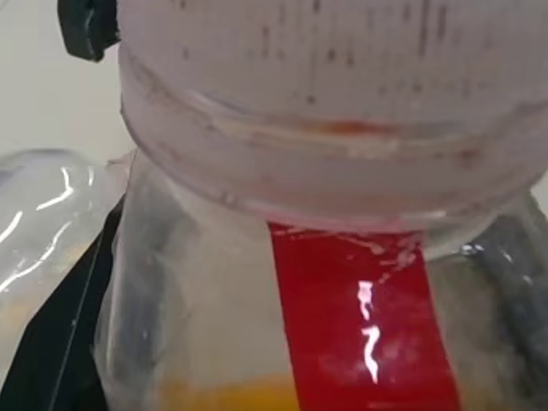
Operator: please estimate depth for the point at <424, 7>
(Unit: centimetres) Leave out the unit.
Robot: 5.5
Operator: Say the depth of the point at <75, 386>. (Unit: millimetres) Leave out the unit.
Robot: 62
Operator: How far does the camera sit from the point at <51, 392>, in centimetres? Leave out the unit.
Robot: 6.2
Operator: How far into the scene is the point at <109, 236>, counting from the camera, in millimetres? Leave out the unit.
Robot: 73
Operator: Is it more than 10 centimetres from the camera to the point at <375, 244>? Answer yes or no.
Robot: No.
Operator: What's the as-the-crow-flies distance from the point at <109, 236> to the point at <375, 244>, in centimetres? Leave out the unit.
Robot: 3.2
